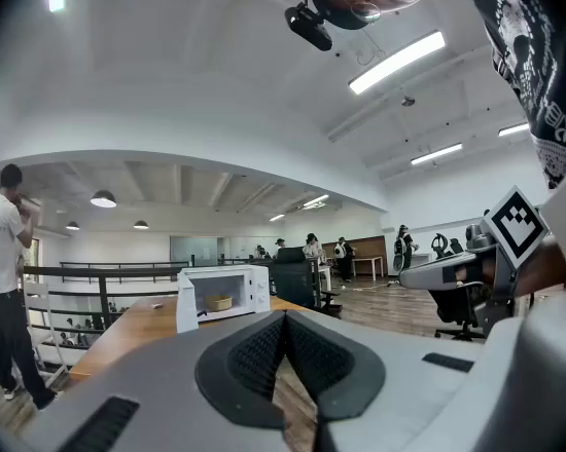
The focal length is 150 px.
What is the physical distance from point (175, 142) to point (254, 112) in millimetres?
1266

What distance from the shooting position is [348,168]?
10.411 ft

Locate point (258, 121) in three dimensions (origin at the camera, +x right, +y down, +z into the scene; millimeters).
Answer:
(-355, -1538, 2038)

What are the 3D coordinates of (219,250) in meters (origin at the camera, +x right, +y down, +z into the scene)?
(-2.288, 0.861, 5.322)

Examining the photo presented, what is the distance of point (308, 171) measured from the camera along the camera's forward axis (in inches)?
95.28

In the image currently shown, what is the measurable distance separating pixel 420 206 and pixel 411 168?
1.131 metres

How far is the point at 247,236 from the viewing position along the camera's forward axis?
17.948 ft

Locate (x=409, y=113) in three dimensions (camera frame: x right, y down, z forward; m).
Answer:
(2.367, -2.179, 2.080)

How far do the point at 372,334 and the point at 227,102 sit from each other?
8.632 feet

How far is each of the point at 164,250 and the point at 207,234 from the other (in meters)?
1.537

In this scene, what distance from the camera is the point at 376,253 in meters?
4.634

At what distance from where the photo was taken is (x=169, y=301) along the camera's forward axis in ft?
2.731

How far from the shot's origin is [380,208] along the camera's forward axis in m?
3.868

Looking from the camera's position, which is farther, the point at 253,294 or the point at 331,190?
the point at 331,190

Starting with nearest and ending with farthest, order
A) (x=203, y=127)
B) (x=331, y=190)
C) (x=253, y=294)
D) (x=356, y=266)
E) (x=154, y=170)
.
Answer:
1. (x=253, y=294)
2. (x=203, y=127)
3. (x=331, y=190)
4. (x=154, y=170)
5. (x=356, y=266)

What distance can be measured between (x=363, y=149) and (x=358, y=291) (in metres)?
3.461

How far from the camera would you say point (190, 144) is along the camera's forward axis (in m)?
1.451

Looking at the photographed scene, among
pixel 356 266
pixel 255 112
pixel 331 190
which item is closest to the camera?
pixel 255 112

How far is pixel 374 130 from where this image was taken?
2.753 metres

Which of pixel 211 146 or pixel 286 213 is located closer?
pixel 211 146

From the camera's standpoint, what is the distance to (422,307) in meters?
1.735

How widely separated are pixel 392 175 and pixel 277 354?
17.776ft
